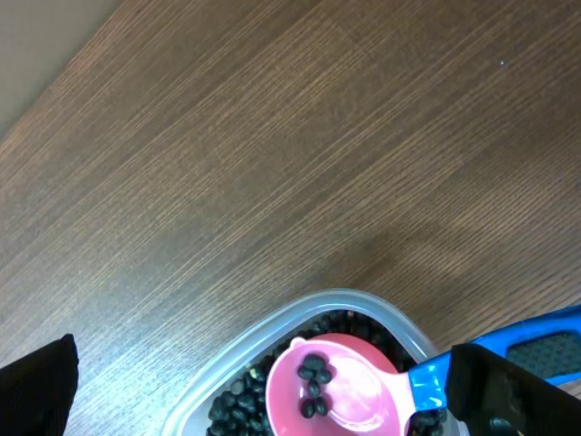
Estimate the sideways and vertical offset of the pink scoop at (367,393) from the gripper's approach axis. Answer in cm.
Go 4.9 cm right and 9.1 cm down.
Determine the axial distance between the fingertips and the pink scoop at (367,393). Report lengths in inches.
Roughly 2.8 in.
